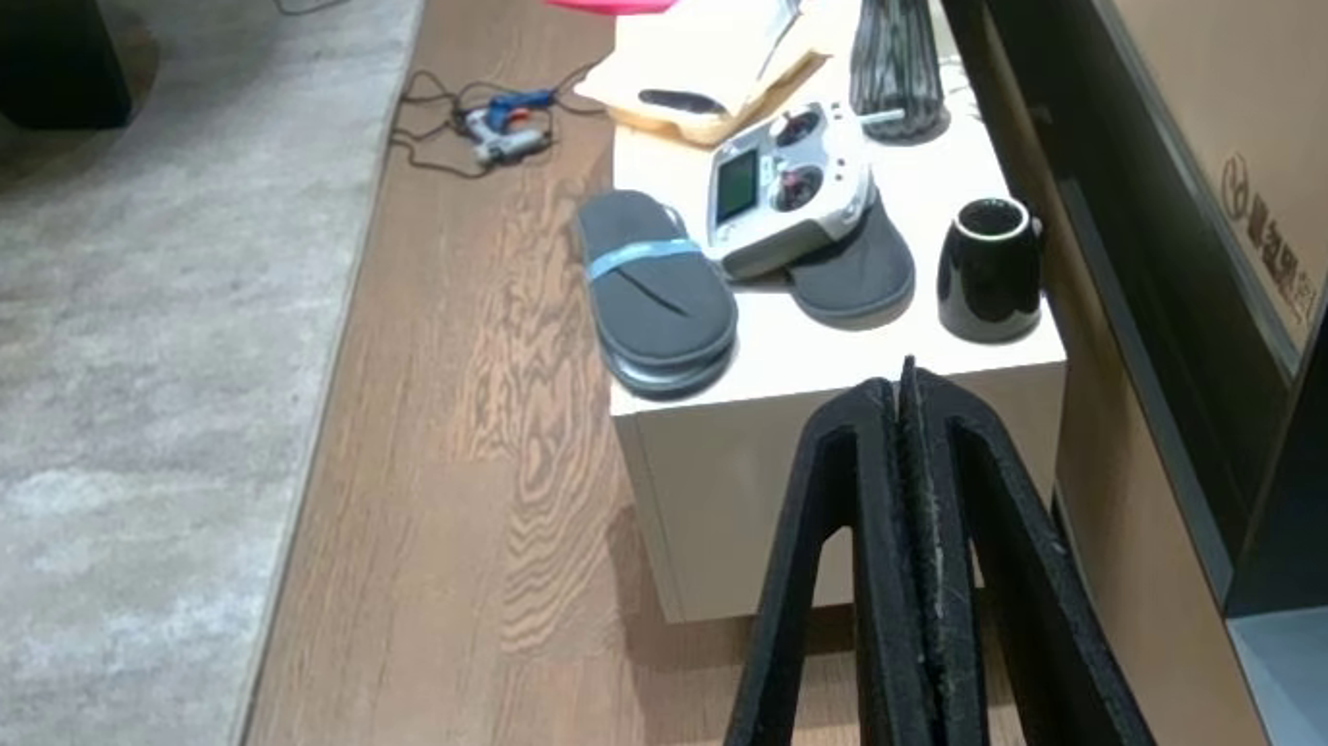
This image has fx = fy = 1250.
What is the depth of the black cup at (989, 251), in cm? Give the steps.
Physical size ≈ 11.8 cm
Opposite edges: (989, 198), (989, 341)
Size in pixels = 341 - 198 = 143 px
Depth = focal length × physical size / size in pixels = 1250 × 11.8 / 143 = 103.1 cm
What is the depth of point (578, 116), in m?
2.081
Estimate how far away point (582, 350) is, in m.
1.685
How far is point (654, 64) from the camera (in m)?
1.290
